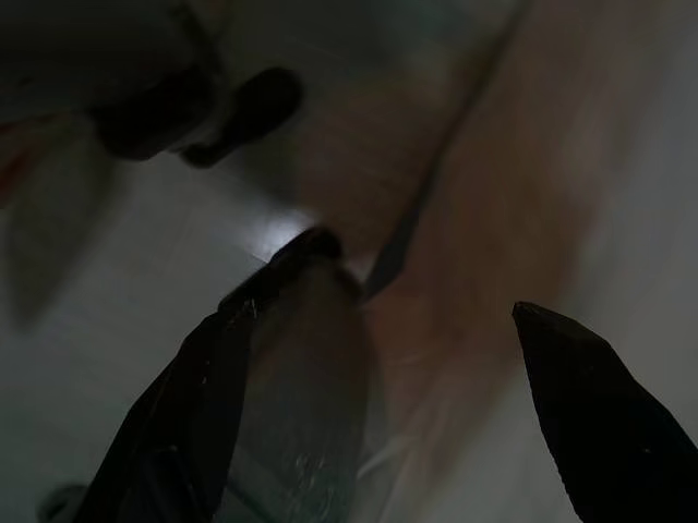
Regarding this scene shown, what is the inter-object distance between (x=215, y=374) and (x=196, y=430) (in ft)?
0.040

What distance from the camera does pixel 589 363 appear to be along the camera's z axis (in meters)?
0.081

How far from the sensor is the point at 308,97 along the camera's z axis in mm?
595

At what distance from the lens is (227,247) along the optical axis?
617mm

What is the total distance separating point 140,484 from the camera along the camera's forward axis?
6.4 cm

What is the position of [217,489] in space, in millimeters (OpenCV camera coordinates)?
(-24, 42, 80)

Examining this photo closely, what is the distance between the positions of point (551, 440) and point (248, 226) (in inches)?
21.97

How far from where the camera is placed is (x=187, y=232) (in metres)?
0.621

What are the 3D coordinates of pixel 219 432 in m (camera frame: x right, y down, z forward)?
(-0.024, 0.033, 0.083)

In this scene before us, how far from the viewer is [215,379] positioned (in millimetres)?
82

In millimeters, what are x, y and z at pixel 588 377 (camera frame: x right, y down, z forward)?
(44, 22, 81)

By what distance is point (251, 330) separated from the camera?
4.39 inches

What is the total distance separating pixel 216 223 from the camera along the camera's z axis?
0.618 meters

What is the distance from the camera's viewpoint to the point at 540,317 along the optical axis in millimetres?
99
